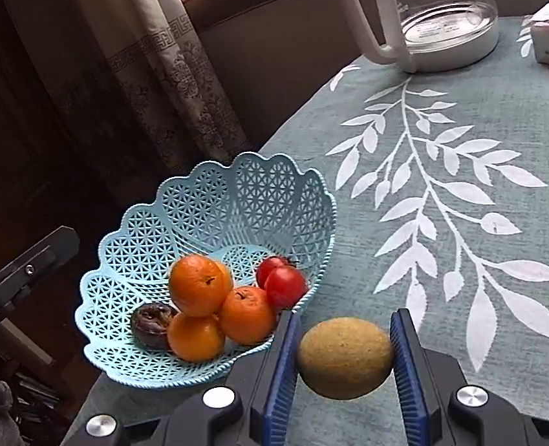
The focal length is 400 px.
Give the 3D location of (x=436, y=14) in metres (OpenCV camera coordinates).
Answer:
(0.197, -0.269, 0.427)

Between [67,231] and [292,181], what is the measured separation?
0.180 m

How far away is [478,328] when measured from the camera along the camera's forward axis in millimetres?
198

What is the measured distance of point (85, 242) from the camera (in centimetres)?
170.8

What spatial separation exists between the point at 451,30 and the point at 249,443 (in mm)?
498

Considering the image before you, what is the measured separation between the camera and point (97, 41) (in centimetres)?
103.8

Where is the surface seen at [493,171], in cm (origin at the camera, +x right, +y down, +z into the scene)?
(16.7, -4.0, 27.1)

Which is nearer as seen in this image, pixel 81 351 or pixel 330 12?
pixel 330 12

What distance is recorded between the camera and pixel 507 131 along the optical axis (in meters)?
0.290

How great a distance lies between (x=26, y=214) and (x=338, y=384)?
1793mm

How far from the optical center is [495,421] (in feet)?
0.205

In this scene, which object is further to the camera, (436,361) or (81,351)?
(81,351)

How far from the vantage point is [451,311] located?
21.4cm

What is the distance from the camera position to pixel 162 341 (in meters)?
0.280

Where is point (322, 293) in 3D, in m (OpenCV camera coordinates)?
(0.033, 0.049, 0.276)

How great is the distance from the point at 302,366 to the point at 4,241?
1809 millimetres

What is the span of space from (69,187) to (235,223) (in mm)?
1527

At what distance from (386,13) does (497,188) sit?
0.893 ft

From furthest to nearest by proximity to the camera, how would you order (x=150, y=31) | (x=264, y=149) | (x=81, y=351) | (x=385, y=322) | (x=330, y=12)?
1. (x=81, y=351)
2. (x=150, y=31)
3. (x=330, y=12)
4. (x=264, y=149)
5. (x=385, y=322)

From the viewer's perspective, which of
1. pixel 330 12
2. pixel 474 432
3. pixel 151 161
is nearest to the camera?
pixel 474 432

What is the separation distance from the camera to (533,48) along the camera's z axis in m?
0.365

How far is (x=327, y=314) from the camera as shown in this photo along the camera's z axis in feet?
0.853

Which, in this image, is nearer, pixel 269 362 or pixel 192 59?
pixel 269 362
